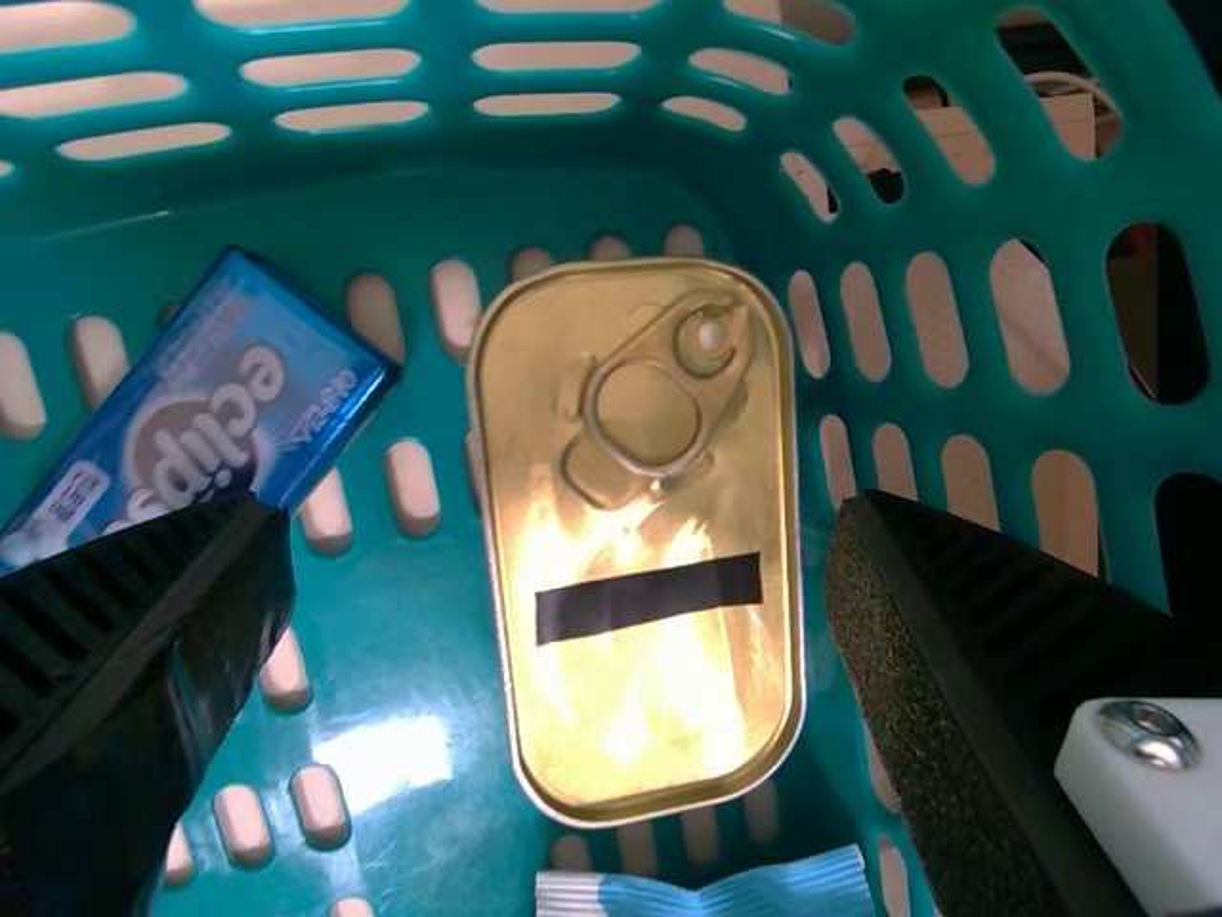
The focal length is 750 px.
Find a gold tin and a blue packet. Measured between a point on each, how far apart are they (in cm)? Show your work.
Gold tin: at (642, 715), depth ≈ 13.8 cm
Blue packet: at (231, 400), depth ≈ 13.9 cm
Gap in the image plane ≈ 9.7 cm
Depth gap = 13.9 - 13.8 = 0.1 cm
Distance = √(gap in the image plane² + depth gap²) = √(9.7² + 0.1²) = 9.7 cm
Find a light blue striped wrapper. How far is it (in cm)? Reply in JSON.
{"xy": [745, 887], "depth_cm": 17.9}
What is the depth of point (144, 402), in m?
0.136
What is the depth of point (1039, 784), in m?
0.065
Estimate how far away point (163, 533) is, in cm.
9.9
